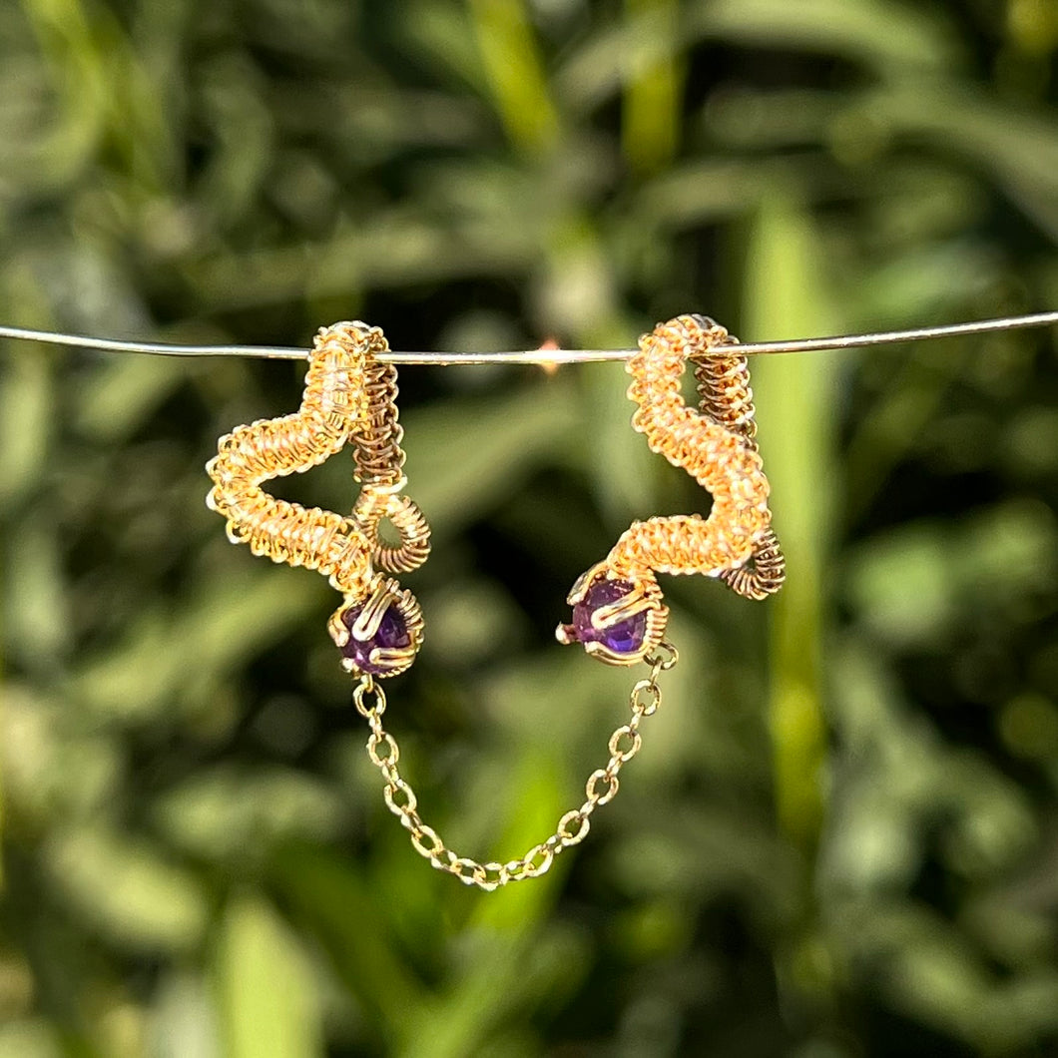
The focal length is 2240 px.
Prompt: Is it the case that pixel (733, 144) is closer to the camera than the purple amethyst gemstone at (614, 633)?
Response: no

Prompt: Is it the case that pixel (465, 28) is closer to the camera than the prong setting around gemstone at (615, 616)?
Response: no

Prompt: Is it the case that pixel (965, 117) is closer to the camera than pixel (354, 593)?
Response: no

